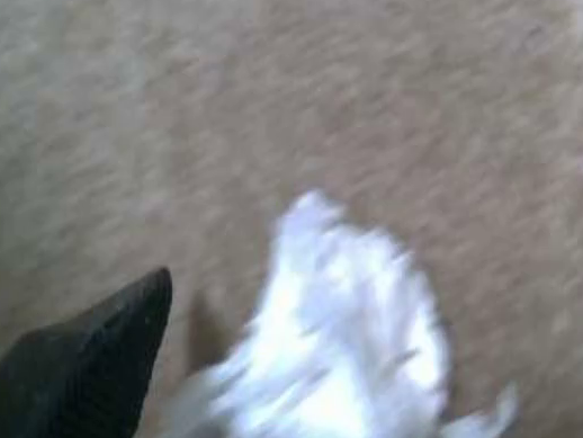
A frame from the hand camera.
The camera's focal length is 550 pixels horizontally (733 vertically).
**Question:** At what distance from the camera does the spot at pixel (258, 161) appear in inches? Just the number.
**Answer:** 5.7

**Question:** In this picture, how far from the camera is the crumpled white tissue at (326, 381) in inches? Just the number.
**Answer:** 5.0

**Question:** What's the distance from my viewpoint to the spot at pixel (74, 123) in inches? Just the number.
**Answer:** 6.2

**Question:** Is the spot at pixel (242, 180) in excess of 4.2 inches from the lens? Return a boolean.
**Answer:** true

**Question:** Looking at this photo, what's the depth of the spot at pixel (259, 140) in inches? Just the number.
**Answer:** 5.8

